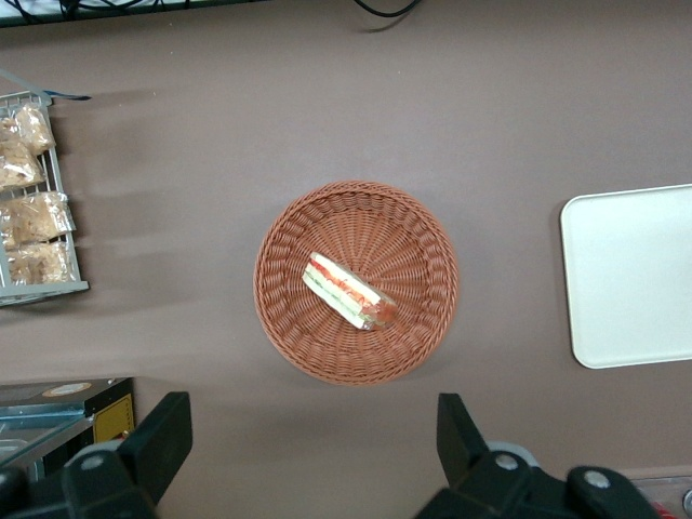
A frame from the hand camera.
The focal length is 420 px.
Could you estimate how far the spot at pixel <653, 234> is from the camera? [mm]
Depth: 636 millimeters.
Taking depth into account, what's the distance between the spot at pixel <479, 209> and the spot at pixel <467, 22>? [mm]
Estimated: 290 millimeters.
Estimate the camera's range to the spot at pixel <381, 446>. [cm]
The spot at pixel <381, 446> sits about 66.0 centimeters away.
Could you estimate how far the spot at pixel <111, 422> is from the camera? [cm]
It's 60.5 centimeters away.
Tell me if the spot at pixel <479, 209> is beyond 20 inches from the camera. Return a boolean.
true
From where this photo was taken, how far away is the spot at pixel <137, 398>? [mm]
Around 672 millimeters.
